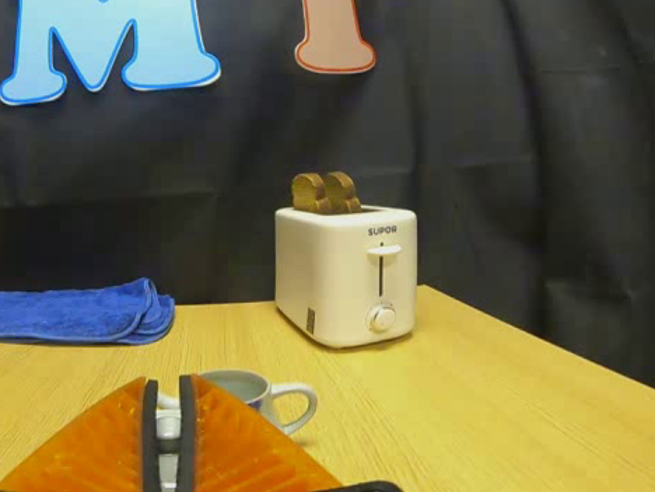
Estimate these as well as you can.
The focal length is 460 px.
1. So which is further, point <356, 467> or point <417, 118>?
Point <417, 118>.
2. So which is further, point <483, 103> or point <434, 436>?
Point <483, 103>.
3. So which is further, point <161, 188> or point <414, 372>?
Point <161, 188>.
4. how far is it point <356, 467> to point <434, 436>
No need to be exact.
7 cm.
